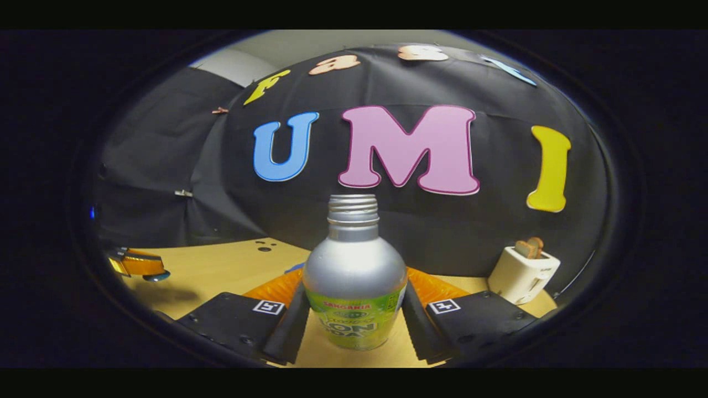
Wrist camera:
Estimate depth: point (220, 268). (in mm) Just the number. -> 405
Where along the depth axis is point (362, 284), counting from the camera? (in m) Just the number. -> 0.08
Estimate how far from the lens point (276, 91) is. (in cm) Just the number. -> 51
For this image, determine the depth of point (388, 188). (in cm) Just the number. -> 44
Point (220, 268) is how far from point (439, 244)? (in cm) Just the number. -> 68
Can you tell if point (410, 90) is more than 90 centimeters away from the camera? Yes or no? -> No.
